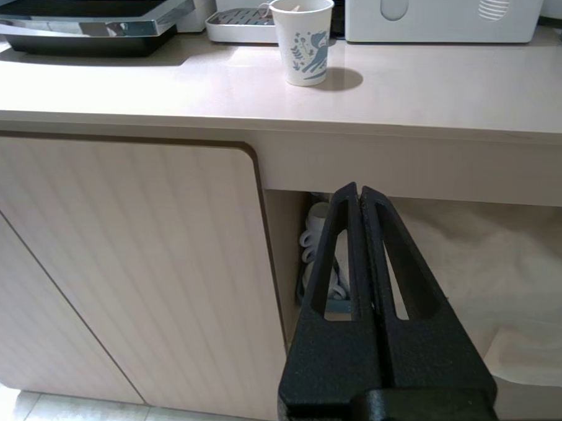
Input: Between point (x=443, y=221) and point (x=147, y=143), what's closest to the camera?
Options: point (x=147, y=143) | point (x=443, y=221)
Output: point (x=147, y=143)
Input: Between point (x=250, y=293) and point (x=188, y=376), what's closest to the camera?
Options: point (x=188, y=376) | point (x=250, y=293)
Output: point (x=250, y=293)
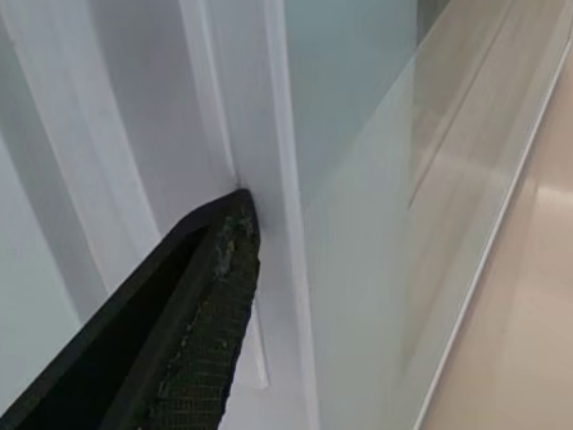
Input: Between point (x=321, y=244) and point (x=298, y=85), what's closest to the camera?
Options: point (x=298, y=85) | point (x=321, y=244)
Output: point (x=298, y=85)
Input: Between point (x=126, y=254) and point (x=498, y=326), what's closest to the camera?
Options: point (x=498, y=326) | point (x=126, y=254)
Output: point (x=126, y=254)
